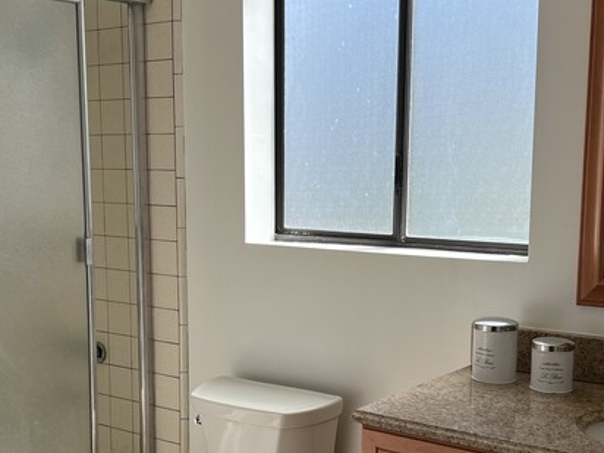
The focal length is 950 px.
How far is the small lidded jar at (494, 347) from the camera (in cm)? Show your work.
Edge pixels: (494, 318), (494, 384)
True size ≈ 15.3 cm
Size in pixels = 384 - 318 = 66 px
Depth = focal length × true size / size in pixels = 950 × 15.3 / 66 = 220.2 cm
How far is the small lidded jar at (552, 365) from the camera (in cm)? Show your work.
Edge pixels: (552, 336), (552, 395)
True size ≈ 12.8 cm
Size in pixels = 395 - 336 = 59 px
Depth = focal length × true size / size in pixels = 950 × 12.8 / 59 = 206.1 cm
